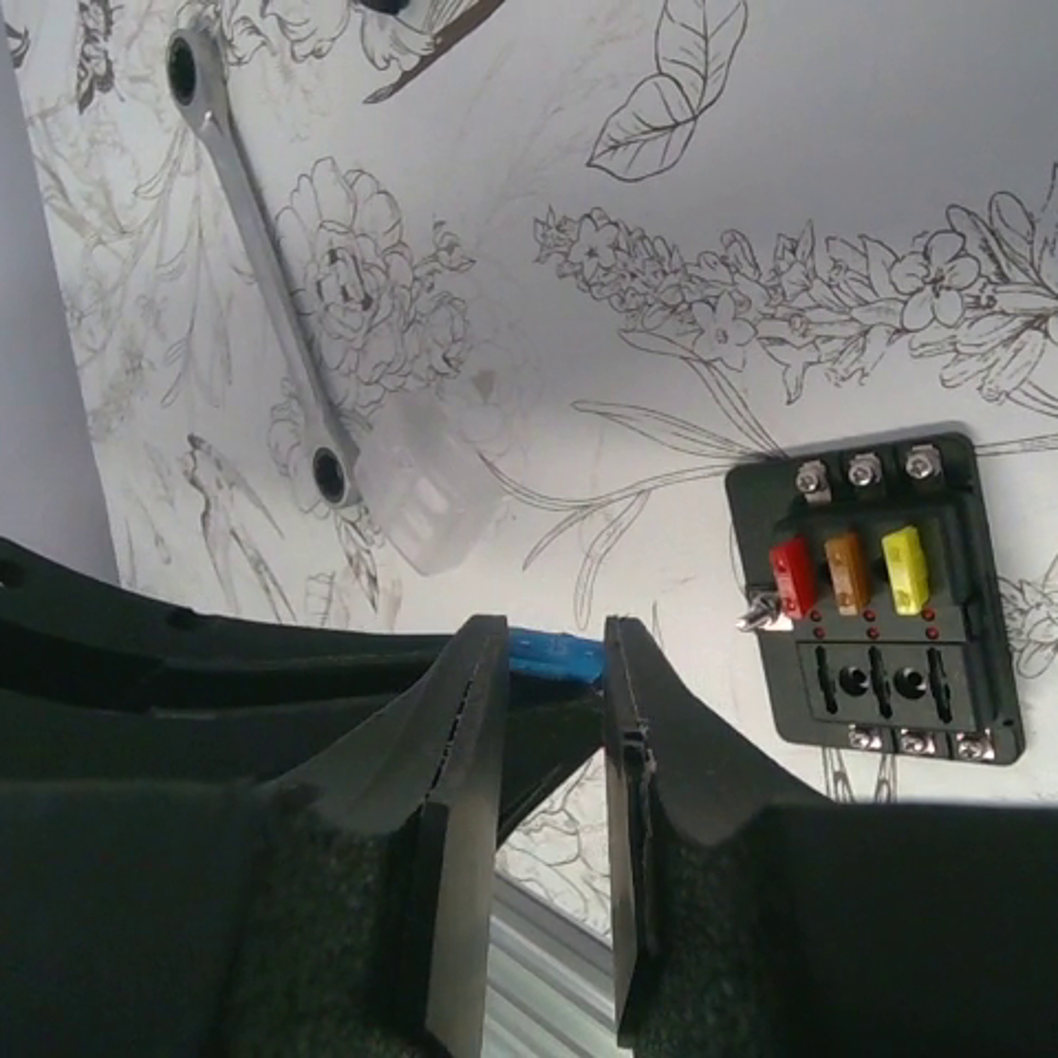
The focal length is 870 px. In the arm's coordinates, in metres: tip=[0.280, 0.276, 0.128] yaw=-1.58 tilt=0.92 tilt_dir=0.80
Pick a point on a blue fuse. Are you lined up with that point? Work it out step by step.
Blue fuse: at (549, 655)
Spot straight below the gripper: (820, 520)
Error right in the image ≈ -0.007 m
Error up in the image ≈ -0.010 m
Image right, in the arm's axes = (cos(yaw), sin(yaw)) = (cos(-1.58), sin(-1.58)) = (-0.009, -1.000)
Image up, in the arm's axes = (-sin(yaw), cos(yaw)) = (1.000, -0.009)
Move = error right * image right + error up * image up = -0.007 * (-0.009, -1.000) + (-0.010) * (1.000, -0.009) = (-0.010, 0.007) m
Goal = tip + move = (0.280, 0.276) + (-0.010, 0.007) = (0.270, 0.283) m
Length of the move = sqrt((-0.010)^2 + 0.007^2) = 0.012 m
Lined up (within 0.02 m)? 0.012 < 0.02, so yes
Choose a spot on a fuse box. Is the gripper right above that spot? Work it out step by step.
Fuse box: at (873, 616)
Spot straight below the gripper: (820, 520)
Error right in the image ≈ 0.015 m
Error up in the image ≈ -0.023 m
Image right, in the arm's axes = (cos(yaw), sin(yaw)) = (cos(-1.58), sin(-1.58)) = (-0.009, -1.000)
Image up, in the arm's axes = (-sin(yaw), cos(yaw)) = (1.000, -0.009)
Move = error right * image right + error up * image up = 0.015 * (-0.009, -1.000) + (-0.023) * (1.000, -0.009) = (-0.023, -0.015) m
Goal = tip + move = (0.280, 0.276) + (-0.023, -0.015) = (0.257, 0.261) m
Length of the move = sqrt((-0.023)^2 + (-0.015)^2) = 0.027 m
Lined up (within 0.02 m)? 0.027 >= 0.02, so no
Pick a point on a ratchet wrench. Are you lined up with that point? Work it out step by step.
Ratchet wrench: at (192, 54)
Spot straight below the gripper: (820, 520)
Error right in the image ≈ -0.332 m
Error up in the image ≈ 0.159 m
Image right, in the arm's axes = (cos(yaw), sin(yaw)) = (cos(-1.58), sin(-1.58)) = (-0.009, -1.000)
Image up, in the arm's axes = (-sin(yaw), cos(yaw)) = (1.000, -0.009)
Move = error right * image right + error up * image up = -0.332 * (-0.009, -1.000) + 0.159 * (1.000, -0.009) = (0.162, 0.331) m
Goal = tip + move = (0.280, 0.276) + (0.162, 0.331) = (0.442, 0.607) m
Length of the move = sqrt(0.162^2 + 0.331^2) = 0.369 m
Lined up (within 0.02 m)? 0.369 >= 0.02, so no
